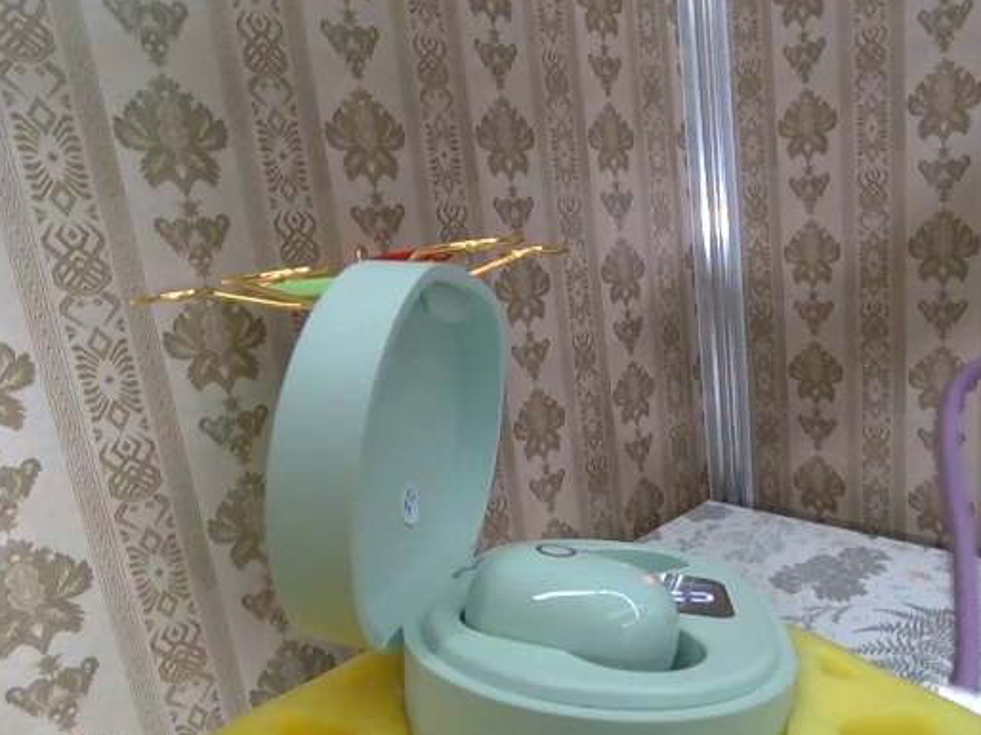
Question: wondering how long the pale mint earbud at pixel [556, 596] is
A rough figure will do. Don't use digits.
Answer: Two centimetres.

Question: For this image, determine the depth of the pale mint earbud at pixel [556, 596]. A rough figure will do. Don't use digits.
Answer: Seven centimetres.

